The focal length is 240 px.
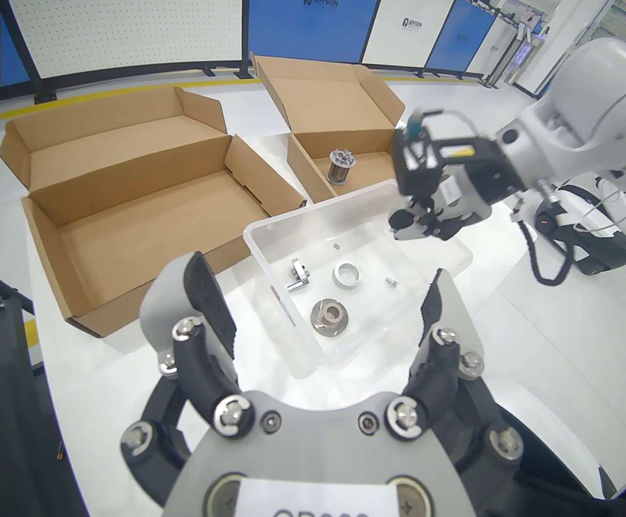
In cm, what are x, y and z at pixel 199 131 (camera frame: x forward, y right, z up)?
(45.0, -22.1, 25.3)

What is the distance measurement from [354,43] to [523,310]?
281.3 cm

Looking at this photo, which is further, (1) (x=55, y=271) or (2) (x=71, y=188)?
(2) (x=71, y=188)

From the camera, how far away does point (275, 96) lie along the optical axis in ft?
1.654

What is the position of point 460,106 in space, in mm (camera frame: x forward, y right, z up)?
(3055, 2032, 2084)

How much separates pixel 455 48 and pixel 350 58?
6.826 feet

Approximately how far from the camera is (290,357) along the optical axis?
1.038 ft

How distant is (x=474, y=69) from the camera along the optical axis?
12.271 ft

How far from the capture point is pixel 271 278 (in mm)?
272

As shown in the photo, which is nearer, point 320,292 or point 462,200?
point 462,200

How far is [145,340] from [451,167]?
16.84 inches

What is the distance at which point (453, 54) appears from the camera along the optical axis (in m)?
3.233

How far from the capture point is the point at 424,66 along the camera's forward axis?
3.136 m

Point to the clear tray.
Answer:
(303, 213)

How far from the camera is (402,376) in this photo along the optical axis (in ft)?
1.091

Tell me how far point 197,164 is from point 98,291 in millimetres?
273

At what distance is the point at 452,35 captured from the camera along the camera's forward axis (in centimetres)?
294.6

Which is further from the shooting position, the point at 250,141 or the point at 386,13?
the point at 386,13
